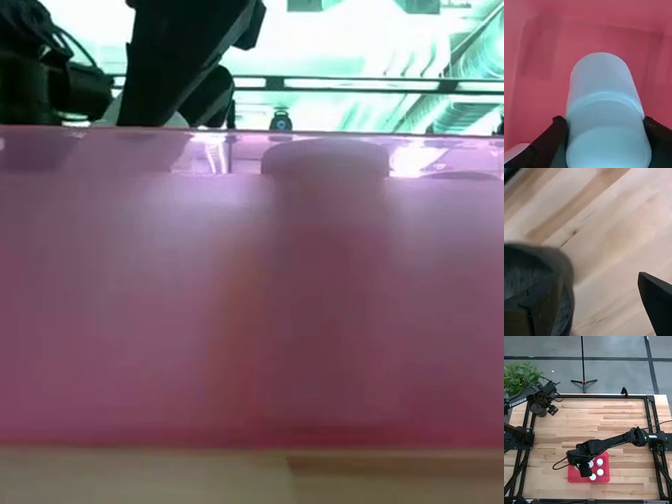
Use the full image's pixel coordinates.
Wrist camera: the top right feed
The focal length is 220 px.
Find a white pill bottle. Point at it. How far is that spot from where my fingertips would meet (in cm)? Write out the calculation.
Where the fingertips would meet: pixel (609, 126), depth ~ 10.9 cm
White pill bottle: pixel (604, 118), depth ~ 8.7 cm
Ahead = object depth - fingertip depth = 8.7 - 10.9 = -2.2 cm
Right of the fingertips ~ -0.4 cm
Down from the fingertips ~ -0.7 cm
Total distance = sqrt(ahead**2 + right**2 + down**2) = sqrt((-2.2)**2 + (-0.4)**2 + (-0.7)**2) = 2.3 cm
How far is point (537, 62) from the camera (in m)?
0.208
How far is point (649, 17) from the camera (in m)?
0.186
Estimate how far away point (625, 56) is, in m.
0.198
